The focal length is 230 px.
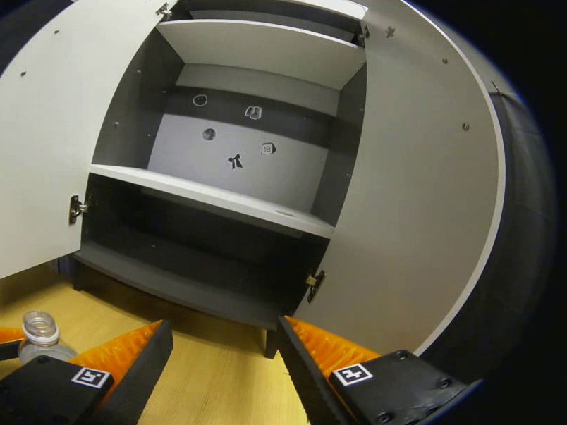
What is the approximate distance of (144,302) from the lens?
450 mm

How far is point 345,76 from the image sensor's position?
49.7cm

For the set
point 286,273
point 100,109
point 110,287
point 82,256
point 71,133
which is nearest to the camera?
point 71,133

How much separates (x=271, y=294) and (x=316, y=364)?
0.464 m

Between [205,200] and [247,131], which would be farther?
[247,131]

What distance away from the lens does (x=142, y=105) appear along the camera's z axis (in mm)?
418

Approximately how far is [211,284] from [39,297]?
448 millimetres

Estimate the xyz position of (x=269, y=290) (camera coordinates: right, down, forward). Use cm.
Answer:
(-2.7, 22.2, 53.7)

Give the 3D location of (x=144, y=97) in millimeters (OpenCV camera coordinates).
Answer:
(-314, -335, 410)

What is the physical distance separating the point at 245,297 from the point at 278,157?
0.411 meters

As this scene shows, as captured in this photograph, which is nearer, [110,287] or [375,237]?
[375,237]

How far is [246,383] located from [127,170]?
0.547 meters

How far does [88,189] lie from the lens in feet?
1.048

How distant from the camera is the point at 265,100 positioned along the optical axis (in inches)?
22.47

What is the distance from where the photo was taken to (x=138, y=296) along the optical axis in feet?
1.501

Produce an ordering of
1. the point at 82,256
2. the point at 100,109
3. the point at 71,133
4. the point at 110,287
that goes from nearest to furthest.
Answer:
1. the point at 71,133
2. the point at 100,109
3. the point at 82,256
4. the point at 110,287

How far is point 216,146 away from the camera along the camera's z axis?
0.573 metres

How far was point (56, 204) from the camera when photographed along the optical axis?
23.4 centimetres

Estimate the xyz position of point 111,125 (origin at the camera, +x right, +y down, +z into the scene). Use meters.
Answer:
(-0.336, -0.218, 0.333)

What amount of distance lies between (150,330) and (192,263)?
0.451 meters

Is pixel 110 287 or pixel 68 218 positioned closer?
pixel 68 218

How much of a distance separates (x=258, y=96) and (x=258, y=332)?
0.730m

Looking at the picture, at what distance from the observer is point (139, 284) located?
359mm
